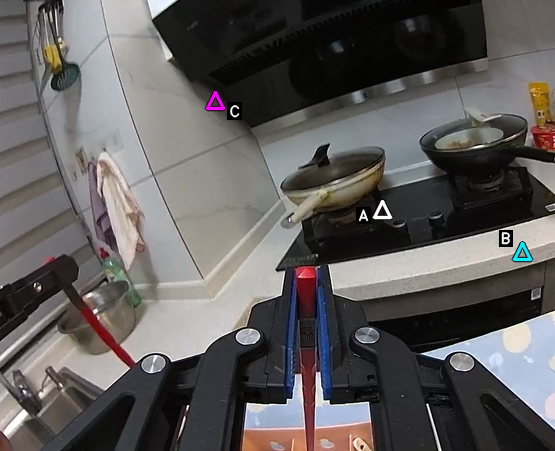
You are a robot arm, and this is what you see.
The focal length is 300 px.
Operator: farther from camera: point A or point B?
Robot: point A
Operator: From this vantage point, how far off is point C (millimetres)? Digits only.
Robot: 980
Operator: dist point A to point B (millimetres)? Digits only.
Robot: 470
